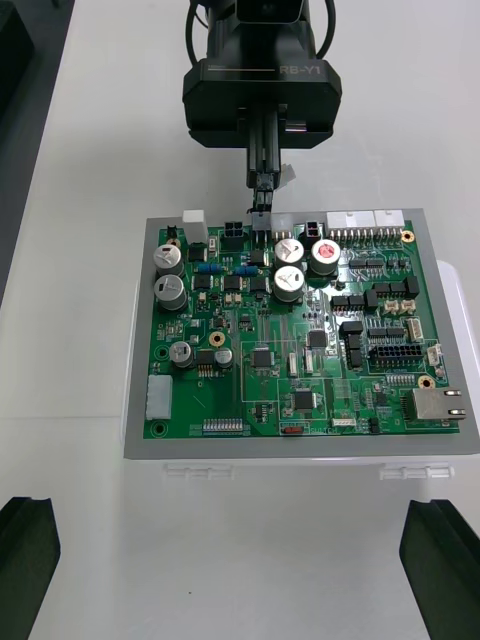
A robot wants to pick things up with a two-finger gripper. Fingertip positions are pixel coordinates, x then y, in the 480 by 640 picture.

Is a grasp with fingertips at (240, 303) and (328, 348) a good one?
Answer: No

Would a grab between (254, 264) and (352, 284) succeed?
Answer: Yes

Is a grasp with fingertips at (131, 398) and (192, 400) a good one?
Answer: Yes

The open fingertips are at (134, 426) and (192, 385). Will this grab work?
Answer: Yes

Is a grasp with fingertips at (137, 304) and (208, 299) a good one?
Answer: Yes

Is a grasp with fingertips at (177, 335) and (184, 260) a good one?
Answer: No

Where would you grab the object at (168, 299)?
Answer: [[140, 294], [206, 294]]

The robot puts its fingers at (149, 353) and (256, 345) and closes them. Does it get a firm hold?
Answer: Yes

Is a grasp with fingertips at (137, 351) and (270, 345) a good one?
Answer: Yes

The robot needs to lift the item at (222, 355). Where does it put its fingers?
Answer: [[169, 341], [238, 376]]

